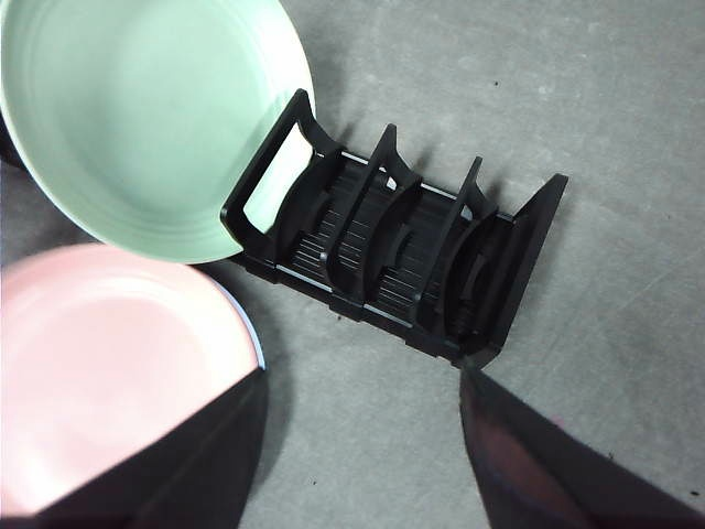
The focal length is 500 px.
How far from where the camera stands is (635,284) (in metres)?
0.356

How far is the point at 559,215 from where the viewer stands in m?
0.377

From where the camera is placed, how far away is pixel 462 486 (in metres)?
0.312

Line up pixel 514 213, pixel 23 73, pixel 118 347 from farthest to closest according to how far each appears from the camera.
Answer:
pixel 514 213 → pixel 118 347 → pixel 23 73

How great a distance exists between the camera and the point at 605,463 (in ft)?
0.252

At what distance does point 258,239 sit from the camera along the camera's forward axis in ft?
1.110

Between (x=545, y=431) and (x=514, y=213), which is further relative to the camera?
(x=514, y=213)

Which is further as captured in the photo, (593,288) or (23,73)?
(593,288)

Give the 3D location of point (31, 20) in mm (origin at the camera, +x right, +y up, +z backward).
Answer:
(-165, 121, -247)

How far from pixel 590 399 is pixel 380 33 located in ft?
1.122

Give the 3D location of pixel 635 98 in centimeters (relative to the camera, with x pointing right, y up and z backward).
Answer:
(22.6, 13.6, -41.3)

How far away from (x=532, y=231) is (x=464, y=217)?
7.3 centimetres

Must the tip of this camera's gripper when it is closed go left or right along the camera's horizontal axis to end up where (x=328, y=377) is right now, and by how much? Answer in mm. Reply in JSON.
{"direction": "left", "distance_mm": 23}

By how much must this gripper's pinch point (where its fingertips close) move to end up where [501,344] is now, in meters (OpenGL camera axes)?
(0.074, -0.014, -0.143)

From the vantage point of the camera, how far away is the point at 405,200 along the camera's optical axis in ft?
1.157

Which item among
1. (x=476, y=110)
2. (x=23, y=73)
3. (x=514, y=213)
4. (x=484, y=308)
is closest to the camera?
(x=23, y=73)

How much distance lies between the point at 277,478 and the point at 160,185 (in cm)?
20.1

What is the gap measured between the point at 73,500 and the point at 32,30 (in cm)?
26.6

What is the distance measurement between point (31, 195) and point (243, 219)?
19.8 centimetres

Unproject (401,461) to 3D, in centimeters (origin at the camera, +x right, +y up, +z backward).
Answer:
(2.6, -12.7, -31.8)

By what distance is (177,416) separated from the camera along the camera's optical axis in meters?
0.330

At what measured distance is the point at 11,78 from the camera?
0.241 meters

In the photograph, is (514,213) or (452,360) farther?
(514,213)

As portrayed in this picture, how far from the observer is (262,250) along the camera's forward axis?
0.343 meters

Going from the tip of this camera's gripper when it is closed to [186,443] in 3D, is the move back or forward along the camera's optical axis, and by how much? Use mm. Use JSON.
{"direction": "back", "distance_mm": 38}

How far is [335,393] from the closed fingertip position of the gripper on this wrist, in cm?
21.9

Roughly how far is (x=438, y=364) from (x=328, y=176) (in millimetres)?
160
